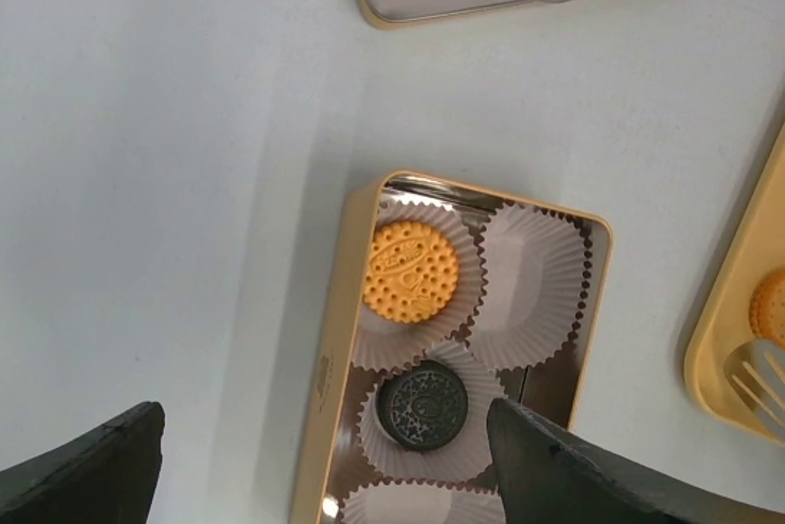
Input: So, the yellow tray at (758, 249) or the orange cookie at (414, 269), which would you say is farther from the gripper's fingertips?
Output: yellow tray
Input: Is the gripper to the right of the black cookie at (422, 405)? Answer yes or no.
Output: no
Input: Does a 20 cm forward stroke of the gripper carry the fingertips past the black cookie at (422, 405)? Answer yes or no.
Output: yes
